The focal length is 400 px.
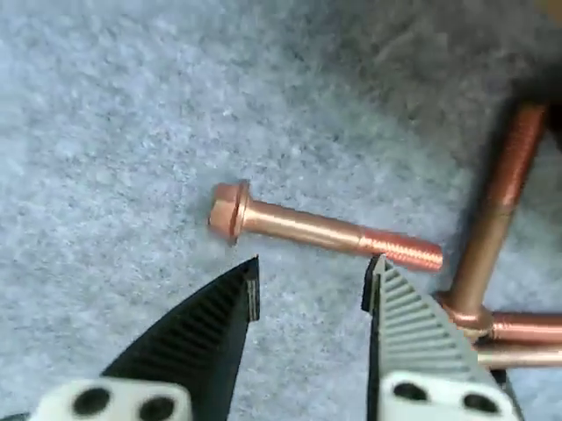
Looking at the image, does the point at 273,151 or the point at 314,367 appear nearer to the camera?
the point at 273,151

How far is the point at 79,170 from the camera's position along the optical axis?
0.118m

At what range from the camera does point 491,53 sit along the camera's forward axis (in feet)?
0.321

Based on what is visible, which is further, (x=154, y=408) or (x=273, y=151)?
(x=273, y=151)

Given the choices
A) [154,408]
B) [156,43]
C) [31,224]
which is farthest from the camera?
[31,224]

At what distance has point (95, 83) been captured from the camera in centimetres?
10.6

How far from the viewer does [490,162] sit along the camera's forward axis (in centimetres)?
11.1

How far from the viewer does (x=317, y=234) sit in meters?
0.120

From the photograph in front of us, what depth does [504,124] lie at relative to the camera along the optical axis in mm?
106

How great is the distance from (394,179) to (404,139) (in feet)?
0.039

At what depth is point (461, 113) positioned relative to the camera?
0.105 m

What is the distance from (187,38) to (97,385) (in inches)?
3.15

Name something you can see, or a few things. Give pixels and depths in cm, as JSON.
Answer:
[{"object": "bolt", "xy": [325, 230], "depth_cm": 12.0}]

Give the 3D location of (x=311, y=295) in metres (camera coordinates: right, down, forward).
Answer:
(0.012, 0.031, 0.135)

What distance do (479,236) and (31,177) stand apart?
133 millimetres

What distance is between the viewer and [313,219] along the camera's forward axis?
0.120 m

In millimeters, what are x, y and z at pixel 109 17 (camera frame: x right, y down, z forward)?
(-41, -46, 98)

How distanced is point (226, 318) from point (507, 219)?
3.17 inches
